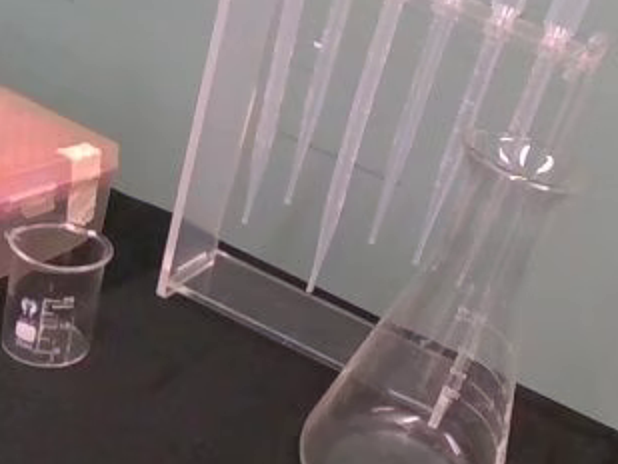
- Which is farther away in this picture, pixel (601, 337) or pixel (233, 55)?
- My answer is pixel (601, 337).
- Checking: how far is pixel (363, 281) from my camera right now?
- 682 millimetres or so.
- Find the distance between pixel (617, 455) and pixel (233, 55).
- Straight line: 267 millimetres.
